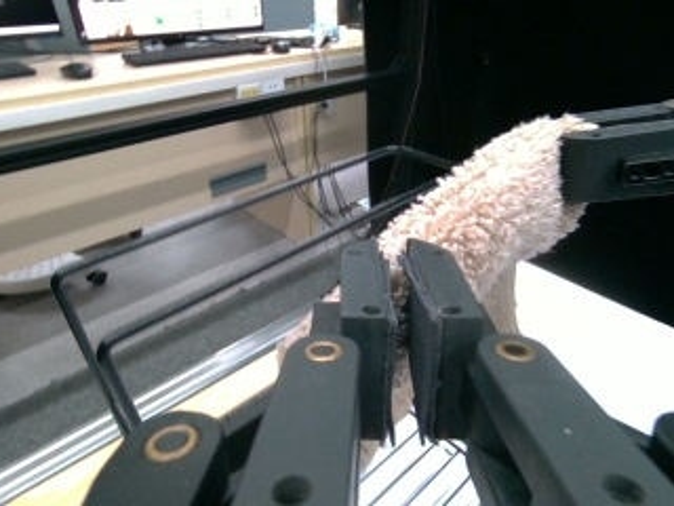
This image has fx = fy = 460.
From this vantage point, how far off is the point at 632,220? (in meters) Round it.
1.1
Along the viewing direction, how far away is the point at 137,20? (in meters) Round it.
1.4
I need to know: is the point at 300,32 over 4 m from the camera? True or false?
False
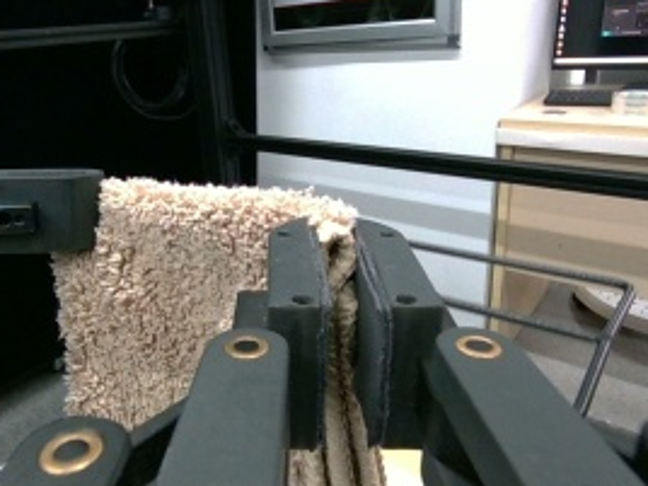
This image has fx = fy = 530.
From this vantage point, how far off is the point at 419,71? (in meters) Round it.
1.4
Along the viewing direction, how far away is the point at 436,180? (in meters) Round it.
1.5
I need to know: is the point at 126,257 over 0.37 m from the camera? True or false?
False
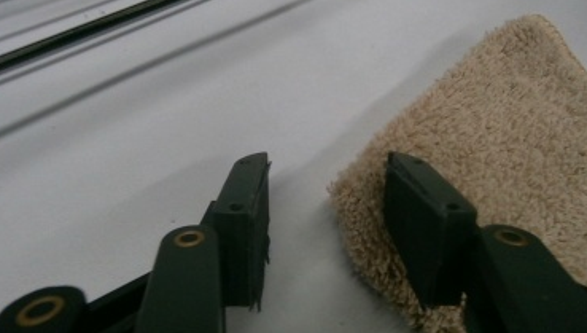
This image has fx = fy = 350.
From this vantage point, how far off is the point at 61,262? (in meters) Round it.
0.1
Along the viewing direction, how far away is the point at 520,196? (in meters) Round it.
0.1
I need to know: is the point at 481,3 over 0.14 m from the camera? True or false?
True
